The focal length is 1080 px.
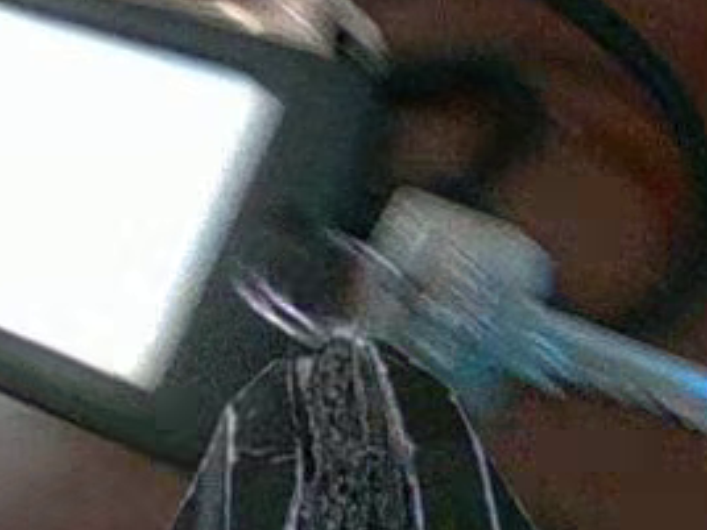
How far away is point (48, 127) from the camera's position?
158 mm

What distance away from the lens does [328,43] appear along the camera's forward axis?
0.166 m

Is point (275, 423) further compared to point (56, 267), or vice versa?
point (56, 267)

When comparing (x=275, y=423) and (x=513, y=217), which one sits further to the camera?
(x=513, y=217)

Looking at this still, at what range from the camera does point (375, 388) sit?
0.095 metres

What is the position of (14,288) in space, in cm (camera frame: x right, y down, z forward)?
(-4.9, 0.3, 14.9)

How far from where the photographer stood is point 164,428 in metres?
0.145

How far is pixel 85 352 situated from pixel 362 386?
0.063 m

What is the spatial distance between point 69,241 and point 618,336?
0.079 m

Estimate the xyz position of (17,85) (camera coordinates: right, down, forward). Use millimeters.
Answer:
(-53, -28, 162)

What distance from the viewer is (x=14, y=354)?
0.148 m

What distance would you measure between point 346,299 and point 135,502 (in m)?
0.041

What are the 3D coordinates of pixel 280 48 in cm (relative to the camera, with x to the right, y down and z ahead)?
(-1.2, -3.4, 16.4)

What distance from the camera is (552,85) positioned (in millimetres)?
167

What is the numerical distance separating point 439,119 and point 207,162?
0.037 metres

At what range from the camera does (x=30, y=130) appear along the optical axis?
0.158 m

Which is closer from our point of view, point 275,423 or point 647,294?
point 275,423

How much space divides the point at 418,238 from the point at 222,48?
44 millimetres

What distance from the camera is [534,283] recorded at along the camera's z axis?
0.495 ft

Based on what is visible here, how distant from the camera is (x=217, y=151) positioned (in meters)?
0.156
